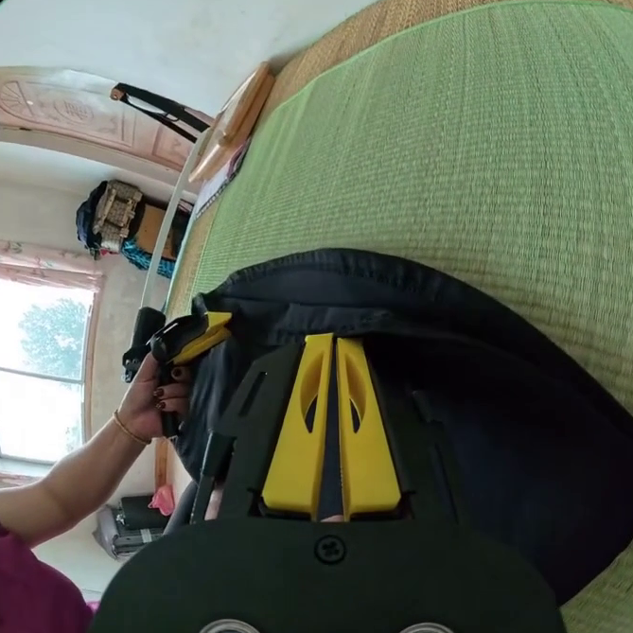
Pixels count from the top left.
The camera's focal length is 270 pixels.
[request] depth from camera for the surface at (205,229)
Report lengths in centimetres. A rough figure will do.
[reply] Approximately 88 centimetres
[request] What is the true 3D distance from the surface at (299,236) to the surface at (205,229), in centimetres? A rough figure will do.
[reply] Approximately 63 centimetres
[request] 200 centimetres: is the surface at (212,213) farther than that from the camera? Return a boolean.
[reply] False
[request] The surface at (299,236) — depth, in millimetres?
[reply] Approximately 399 millimetres
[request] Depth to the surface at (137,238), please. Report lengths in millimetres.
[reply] Approximately 2392 millimetres
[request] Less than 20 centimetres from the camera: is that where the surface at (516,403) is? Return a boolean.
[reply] True
